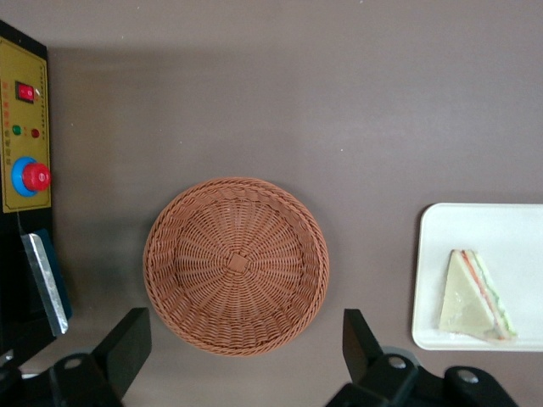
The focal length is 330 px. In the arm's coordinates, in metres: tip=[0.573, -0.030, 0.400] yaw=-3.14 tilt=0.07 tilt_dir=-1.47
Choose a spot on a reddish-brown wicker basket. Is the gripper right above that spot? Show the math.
Reddish-brown wicker basket: at (236, 265)
Going straight down, the gripper lands at: (266, 216)
Error right in the picture ≈ -0.052 m
Error up in the picture ≈ -0.085 m
Picture right, in the arm's axes = (cos(yaw), sin(yaw)) = (cos(-3.14), sin(-3.14)) = (-1.000, -0.002)
Picture up, in the arm's axes = (-sin(yaw), cos(yaw)) = (0.002, -1.000)
Move = error right × picture right + error up × picture up = -0.052 × (-1.000, -0.002) + (-0.085) × (0.002, -1.000) = (0.052, 0.085) m
Goal = tip + move = (0.573, -0.030) + (0.052, 0.085) = (0.625, 0.055) m
Length of the move = √(0.052² + 0.085²) = 0.100 m
Lined up (within 0.02 m)? 0.100 ≥ 0.02, so no
